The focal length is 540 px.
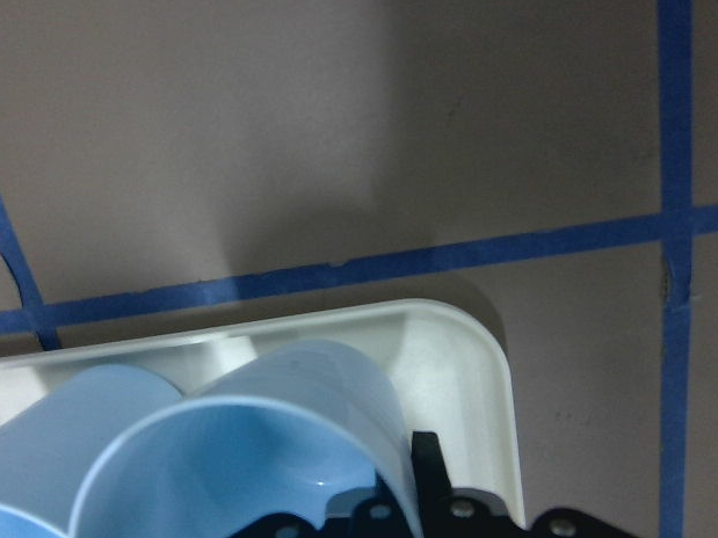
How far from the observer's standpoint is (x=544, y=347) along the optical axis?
20.4 centimetres

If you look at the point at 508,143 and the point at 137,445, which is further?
the point at 508,143

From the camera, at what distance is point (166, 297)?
0.21m

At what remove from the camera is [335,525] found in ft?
0.38

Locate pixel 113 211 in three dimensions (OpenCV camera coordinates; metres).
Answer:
(-0.089, -0.021, 0.197)

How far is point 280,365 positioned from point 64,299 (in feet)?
0.34

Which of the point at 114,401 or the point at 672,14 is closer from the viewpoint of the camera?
the point at 672,14

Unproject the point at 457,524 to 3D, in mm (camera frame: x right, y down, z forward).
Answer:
(20, 52, 108)

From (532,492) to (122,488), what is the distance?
0.17m

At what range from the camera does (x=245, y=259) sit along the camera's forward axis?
20.0cm

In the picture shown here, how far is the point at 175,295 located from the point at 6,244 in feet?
0.22

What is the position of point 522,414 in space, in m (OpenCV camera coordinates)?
(0.066, 0.059, 0.216)

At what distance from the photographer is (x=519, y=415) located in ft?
0.71

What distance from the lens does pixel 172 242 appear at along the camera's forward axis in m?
0.20

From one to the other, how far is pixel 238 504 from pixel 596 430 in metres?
0.14

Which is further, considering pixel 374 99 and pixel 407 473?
pixel 374 99

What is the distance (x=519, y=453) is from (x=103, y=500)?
0.16 metres

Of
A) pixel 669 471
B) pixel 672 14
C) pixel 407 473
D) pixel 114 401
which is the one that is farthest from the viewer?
pixel 669 471

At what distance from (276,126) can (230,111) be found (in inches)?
0.64

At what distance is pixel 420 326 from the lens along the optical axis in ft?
0.66

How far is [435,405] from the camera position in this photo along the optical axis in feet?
0.70

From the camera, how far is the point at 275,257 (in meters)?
0.20

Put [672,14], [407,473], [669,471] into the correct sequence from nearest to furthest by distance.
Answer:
[407,473] < [672,14] < [669,471]
